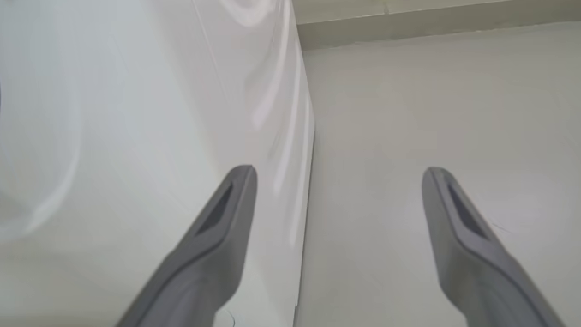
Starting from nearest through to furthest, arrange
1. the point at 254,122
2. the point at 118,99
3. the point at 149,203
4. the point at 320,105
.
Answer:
1. the point at 118,99
2. the point at 149,203
3. the point at 254,122
4. the point at 320,105

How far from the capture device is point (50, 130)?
0.326 metres

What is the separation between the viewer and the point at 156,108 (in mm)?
277

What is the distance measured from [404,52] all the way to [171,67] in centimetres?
76.2

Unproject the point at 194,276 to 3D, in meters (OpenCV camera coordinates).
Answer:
(-0.016, 0.019, 0.075)

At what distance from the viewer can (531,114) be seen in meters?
0.691

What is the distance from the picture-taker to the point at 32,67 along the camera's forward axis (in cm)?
28.9

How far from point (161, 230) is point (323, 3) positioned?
810 mm

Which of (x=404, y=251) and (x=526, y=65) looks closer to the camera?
(x=404, y=251)

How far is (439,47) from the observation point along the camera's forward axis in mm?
905

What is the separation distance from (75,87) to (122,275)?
209mm

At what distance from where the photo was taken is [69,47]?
25.6cm

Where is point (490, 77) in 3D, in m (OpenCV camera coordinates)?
(0.398, -0.168, 0.791)

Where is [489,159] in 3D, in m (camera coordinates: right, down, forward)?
(0.313, -0.005, 0.639)

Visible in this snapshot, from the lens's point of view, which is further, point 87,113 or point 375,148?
point 375,148

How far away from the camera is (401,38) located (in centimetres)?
95.6

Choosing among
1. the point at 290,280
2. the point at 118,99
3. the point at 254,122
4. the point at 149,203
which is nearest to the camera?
the point at 118,99

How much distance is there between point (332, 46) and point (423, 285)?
0.641m

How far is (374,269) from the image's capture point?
546mm

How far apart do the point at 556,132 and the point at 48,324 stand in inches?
29.54

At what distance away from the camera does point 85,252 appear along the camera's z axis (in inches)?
15.74

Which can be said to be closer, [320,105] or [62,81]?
[62,81]

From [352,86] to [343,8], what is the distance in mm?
245
